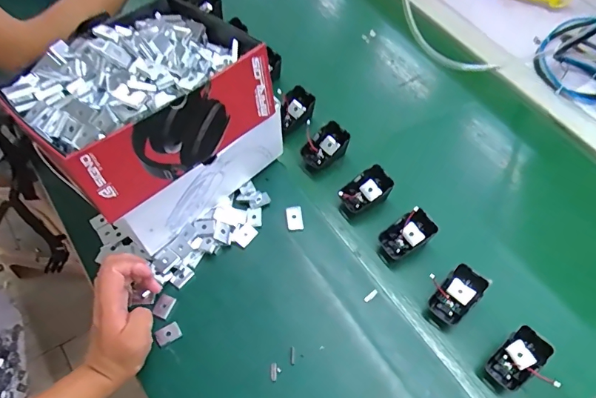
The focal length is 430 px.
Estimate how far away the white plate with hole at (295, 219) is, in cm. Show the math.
Endpoints: (293, 206), (296, 230)
Physical span ≈ 3.3 cm
Span in pixels = √((296 − 293)² + (230 − 206)²) = 24 px
Distance = focal length × physical span ÷ span in pixels = 430 × 3.3 ÷ 24 = 59.1 cm
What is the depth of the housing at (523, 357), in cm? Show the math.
Endpoints: (539, 335), (494, 384)
Physical span ≈ 7.5 cm
Span in pixels = √((539 − 494)² + (384 − 335)²) = 67 px
Distance = focal length × physical span ÷ span in pixels = 430 × 7.5 ÷ 67 = 48.1 cm
